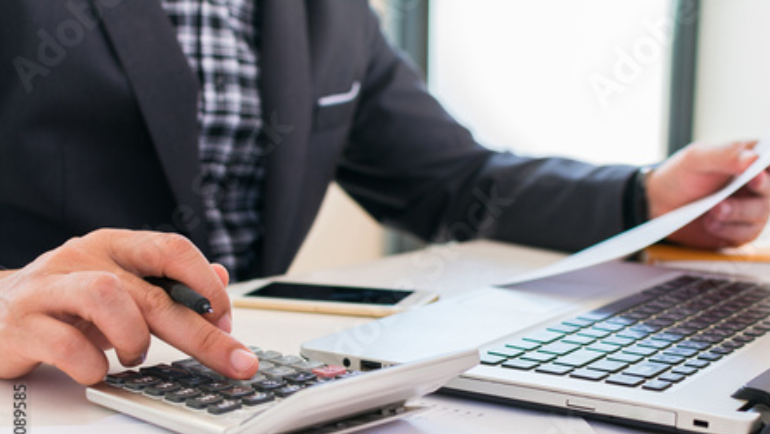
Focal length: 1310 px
The smartphone at 332,299 is how far from the camera in cm? Number only.
Answer: 84.2
Report the depth difference of the spot at pixel 61,190 with respect to the laptop keyboard at 658,334. [cm] Number only.
Answer: 21.4
Tell me which of the calculator at 274,400 and the yellow notebook at 753,261 is more distant from the lens.
Answer: yellow notebook
does the spot at pixel 176,252 sit further than 100 cm away from the lens
(yes/no)
Answer: no
How far would I have to move to get from the smartphone at 332,299 to the calculator at 274,400 in a straight line in cm? Number only.
Answer: 22.4
Estimate the true distance between the laptop keyboard at 658,334 and the yellow notebook at 753,261. [cm] Number only.
Answer: 24.2
